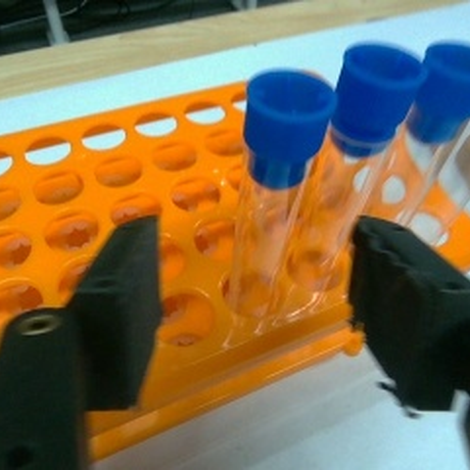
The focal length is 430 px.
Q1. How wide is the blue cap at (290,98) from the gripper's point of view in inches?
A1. 0.6 inches

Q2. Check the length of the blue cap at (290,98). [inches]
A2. 0.9 inches

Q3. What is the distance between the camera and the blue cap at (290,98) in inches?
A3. 3.1 inches

